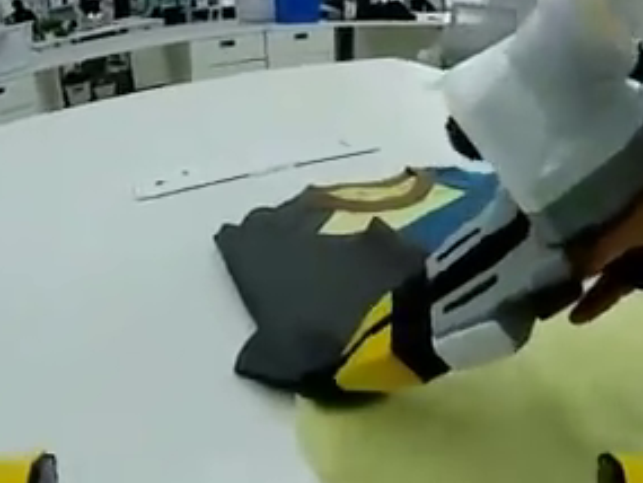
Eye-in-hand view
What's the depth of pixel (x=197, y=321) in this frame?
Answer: 30.8 centimetres.
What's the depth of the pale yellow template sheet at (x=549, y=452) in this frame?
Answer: 20.4 centimetres.
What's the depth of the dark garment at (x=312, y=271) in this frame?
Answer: 34.1 centimetres.
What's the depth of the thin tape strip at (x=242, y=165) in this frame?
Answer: 54.0 centimetres.
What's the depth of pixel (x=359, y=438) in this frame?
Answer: 22.3 centimetres.
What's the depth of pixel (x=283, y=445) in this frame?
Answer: 22.4 centimetres.
